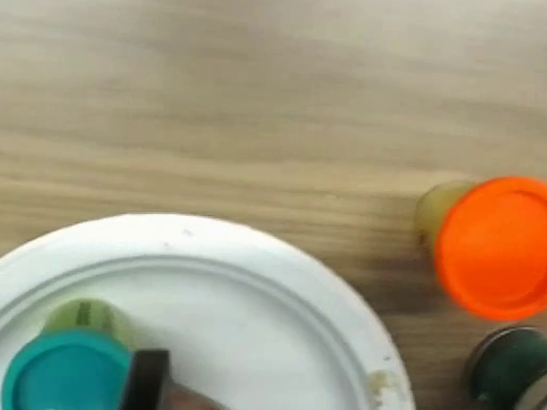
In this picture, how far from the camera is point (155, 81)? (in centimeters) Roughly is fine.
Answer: I'd estimate 31 cm.
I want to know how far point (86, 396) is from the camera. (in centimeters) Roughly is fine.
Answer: Maybe 27 cm.
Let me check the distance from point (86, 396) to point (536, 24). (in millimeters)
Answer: roughly 226 mm
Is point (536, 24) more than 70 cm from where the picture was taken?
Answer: No.
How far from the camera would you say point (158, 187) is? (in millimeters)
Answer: Looks like 312 mm.
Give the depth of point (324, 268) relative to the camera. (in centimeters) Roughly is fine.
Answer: Its depth is about 30 cm.
